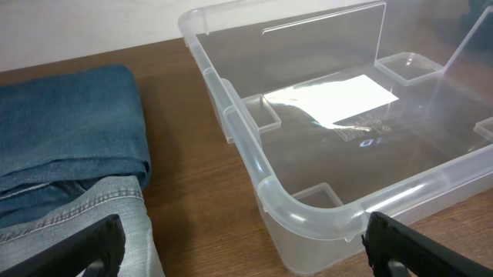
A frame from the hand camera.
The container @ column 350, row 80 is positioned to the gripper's right.
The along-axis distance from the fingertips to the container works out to 13 in.
